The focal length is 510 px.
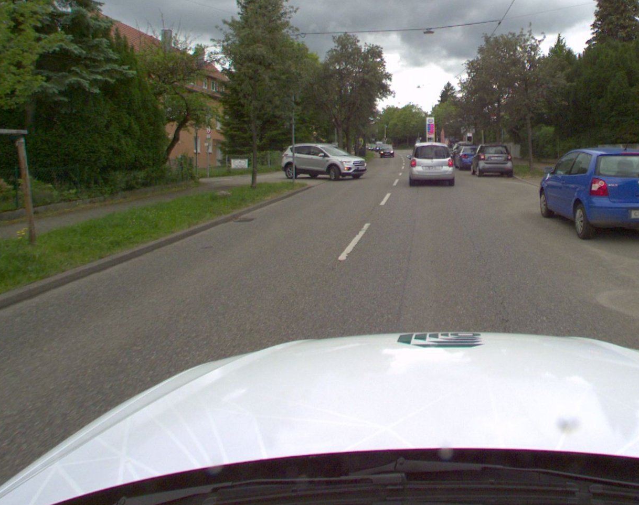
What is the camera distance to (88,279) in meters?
7.32

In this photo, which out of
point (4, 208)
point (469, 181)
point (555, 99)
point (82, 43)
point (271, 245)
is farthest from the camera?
point (555, 99)

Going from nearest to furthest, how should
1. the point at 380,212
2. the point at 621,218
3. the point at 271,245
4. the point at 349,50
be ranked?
the point at 621,218
the point at 271,245
the point at 380,212
the point at 349,50

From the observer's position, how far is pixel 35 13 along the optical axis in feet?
24.5

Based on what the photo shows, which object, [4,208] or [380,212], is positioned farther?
[4,208]

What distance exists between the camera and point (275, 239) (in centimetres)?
907

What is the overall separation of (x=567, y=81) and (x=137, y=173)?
2150 centimetres

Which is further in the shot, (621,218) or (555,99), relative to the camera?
(555,99)

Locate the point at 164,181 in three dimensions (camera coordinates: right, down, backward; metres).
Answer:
(-5.31, -2.62, -19.62)

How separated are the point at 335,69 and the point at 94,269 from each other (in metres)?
35.4

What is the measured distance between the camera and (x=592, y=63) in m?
21.8

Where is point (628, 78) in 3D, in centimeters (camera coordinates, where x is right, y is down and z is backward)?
(1371, -737, -1958)

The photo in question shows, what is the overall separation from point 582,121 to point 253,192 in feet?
56.3

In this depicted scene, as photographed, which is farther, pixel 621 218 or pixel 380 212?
pixel 380 212

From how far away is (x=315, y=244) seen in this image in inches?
324

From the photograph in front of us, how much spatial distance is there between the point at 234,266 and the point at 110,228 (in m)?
3.97

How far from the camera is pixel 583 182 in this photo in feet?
24.6

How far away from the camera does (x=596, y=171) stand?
23.4 ft

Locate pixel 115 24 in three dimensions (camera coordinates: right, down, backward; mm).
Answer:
(-5583, -6278, -14756)

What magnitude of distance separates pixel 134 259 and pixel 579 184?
22.7 ft

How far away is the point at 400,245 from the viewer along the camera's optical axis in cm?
765

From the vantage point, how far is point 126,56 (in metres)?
15.6

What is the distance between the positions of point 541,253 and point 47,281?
609 cm
